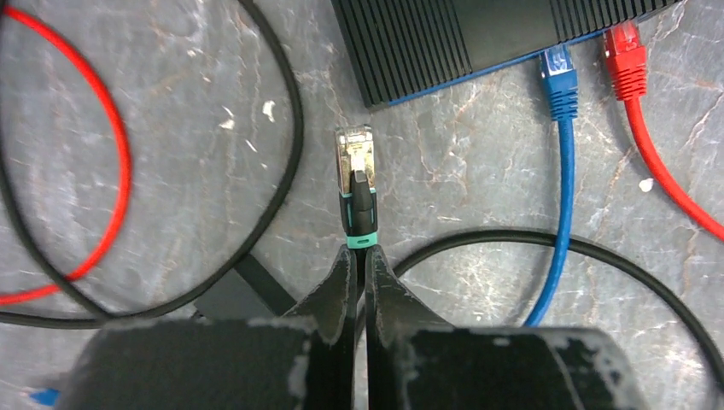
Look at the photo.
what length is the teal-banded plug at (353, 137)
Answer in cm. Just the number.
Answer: 4.4
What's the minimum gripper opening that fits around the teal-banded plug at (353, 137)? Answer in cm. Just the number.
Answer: 1.2
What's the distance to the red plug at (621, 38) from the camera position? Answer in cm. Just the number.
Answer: 16.4
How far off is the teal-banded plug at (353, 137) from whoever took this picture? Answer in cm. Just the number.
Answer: 11.9
